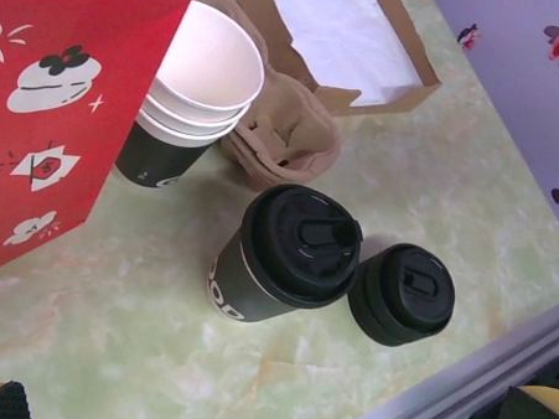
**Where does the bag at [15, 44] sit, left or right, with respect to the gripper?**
left

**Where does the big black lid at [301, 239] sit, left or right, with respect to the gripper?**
right

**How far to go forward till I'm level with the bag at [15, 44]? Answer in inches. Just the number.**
3.8

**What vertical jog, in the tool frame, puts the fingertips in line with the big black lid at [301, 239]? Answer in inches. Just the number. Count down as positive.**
3.6

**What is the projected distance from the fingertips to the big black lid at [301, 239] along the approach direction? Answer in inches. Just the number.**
8.1

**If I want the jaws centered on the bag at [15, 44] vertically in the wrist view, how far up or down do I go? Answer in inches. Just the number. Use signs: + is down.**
-1.9

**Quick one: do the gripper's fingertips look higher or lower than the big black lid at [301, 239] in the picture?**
lower

